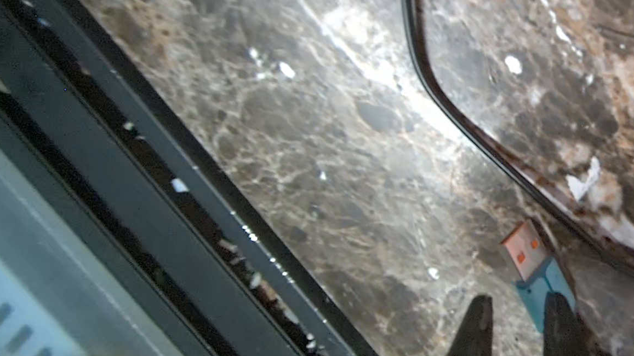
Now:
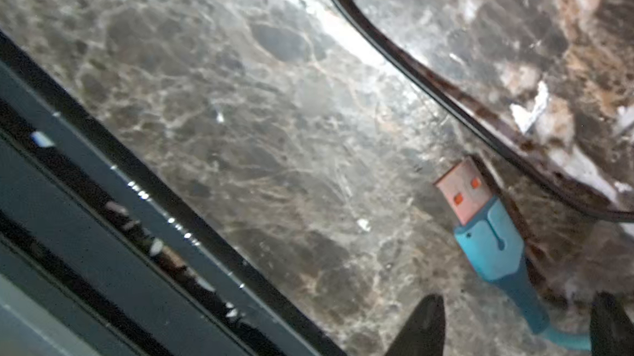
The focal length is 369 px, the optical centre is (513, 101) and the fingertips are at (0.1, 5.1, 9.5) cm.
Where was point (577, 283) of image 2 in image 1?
[622, 339]
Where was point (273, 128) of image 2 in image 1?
[365, 187]
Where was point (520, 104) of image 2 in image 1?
[575, 176]
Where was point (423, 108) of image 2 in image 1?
[491, 175]
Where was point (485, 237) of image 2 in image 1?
[542, 292]
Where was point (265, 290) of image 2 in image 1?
[343, 326]
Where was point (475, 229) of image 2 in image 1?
[535, 285]
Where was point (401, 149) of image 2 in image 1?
[470, 209]
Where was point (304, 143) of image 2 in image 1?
[389, 200]
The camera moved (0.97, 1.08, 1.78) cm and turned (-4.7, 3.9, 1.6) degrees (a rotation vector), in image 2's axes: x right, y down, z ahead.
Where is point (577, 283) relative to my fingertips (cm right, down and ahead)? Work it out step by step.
Match in image 1: (622, 339)
Lens distortion: small
With the camera's turn undone = (622, 339) rotated by (4.7, -3.9, -1.6) degrees = (597, 292)
Parallax in x = 597 - 577 = 20 px
Pixels from centre = 597 - 513 = 84 px
Depth = (focal length * move right - pixels from centre * move ahead) / parallax = (369 * 0.97 - 84 * 1.78) / 20 = (357.93 - 149.52) / 20 = 208.41 / 20 = 10.4 cm
Right of the camera ≈ 1.8 cm
Down from the camera ≈ 4.8 cm
Offset = (right, down, depth) - fingertips = (1.8, 4.8, 10.4) - (0.1, 5.1, 9.5) = (1.7, -0.3, 0.9) cm
Would the fingertips close on that exact spot? maybe
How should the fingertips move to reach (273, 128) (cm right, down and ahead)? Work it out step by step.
Match in image 1: (365, 187)
Lens distortion: small
With the camera's turn undone = (365, 187) rotated by (4.7, -3.9, -1.6) degrees = (340, 162)
Parallax in x = 340 - 273 = 67 px
Pixels from centre = 340 - 513 = -173 px
Depth = (focal length * move right - pixels from centre * move ahead) / parallax = (369 * 0.97 - (-173) * 1.78) / 67 = (357.93 - (-307.94)) / 67 = 665.87 / 67 = 9.9 cm
Right of the camera = (x - centre x) * depth / focal length = (273 - 513) * 9.9 / 369 = -6.4 cm
Down from the camera = (y - centre y) * depth / focal length = (128 - 101) * 9.9 / 369 = 0.7 cm
Offset = (right, down, depth) - fingertips = (-6.4, 0.7, 9.9) - (0.1, 5.1, 9.5) = (-6.5, -4.4, 0.4) cm
Would the fingertips close on that exact spot? no
